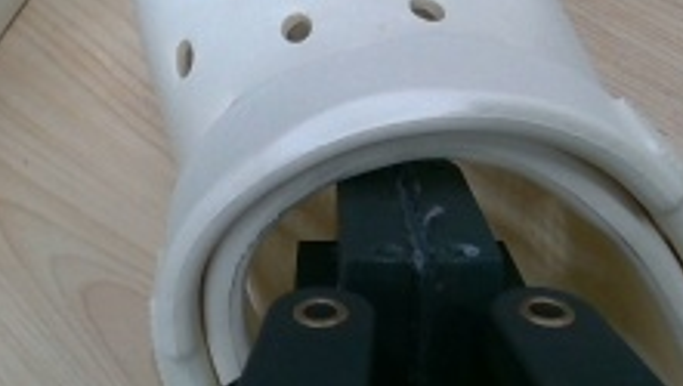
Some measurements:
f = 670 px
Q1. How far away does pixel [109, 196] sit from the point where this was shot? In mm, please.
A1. Maybe 208 millimetres.

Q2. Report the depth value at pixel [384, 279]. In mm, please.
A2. Maybe 79 millimetres.

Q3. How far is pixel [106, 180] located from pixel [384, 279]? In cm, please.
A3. They're about 15.3 centimetres apart.

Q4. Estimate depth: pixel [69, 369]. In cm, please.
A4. It's about 19.4 centimetres away.

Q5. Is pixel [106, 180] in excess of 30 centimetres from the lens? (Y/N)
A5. N.

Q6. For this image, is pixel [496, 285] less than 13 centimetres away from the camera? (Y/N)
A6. Y.

